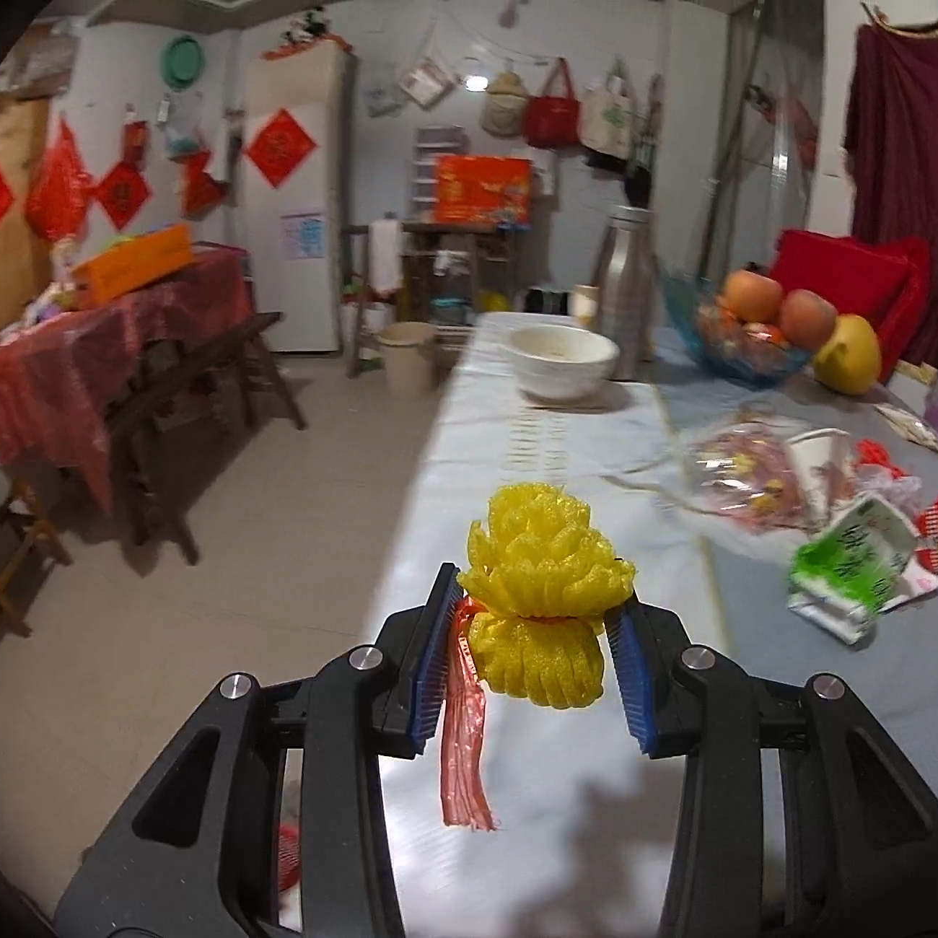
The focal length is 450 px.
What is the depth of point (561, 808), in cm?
15.4
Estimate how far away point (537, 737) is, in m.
0.18
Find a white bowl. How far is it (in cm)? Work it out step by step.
Pixel: (558, 363)
Opposite edges: (511, 363), (615, 363)
Apparent size = 615 - 511 = 104 px
Physical size ≈ 10.3 cm
Distance = focal length × physical size / apparent size = 450 × 10.3 / 104 = 44.6 cm
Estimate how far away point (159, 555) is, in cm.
102.4
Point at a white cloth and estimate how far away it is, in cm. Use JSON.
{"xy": [386, 275], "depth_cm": 185.6}
